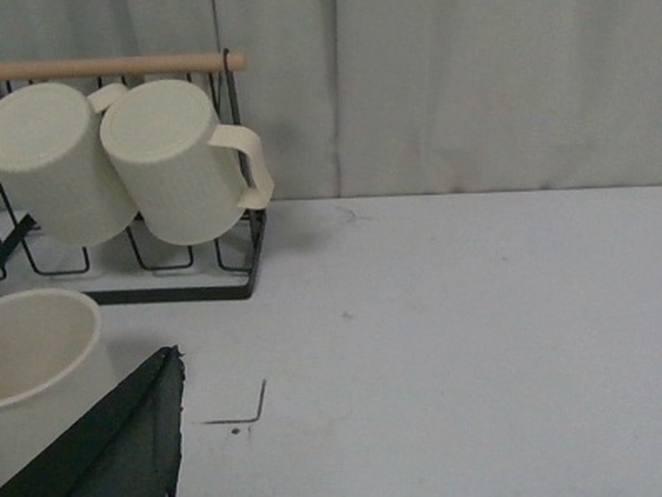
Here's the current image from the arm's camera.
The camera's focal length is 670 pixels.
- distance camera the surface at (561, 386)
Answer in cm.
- 44 centimeters.
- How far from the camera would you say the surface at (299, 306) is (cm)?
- 52 centimeters.
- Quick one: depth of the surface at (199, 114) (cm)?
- 43 centimeters.
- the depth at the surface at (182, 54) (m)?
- 0.49 meters.
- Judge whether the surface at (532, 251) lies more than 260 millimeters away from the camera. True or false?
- True.
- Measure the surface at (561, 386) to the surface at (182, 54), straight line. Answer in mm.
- 358 millimeters.
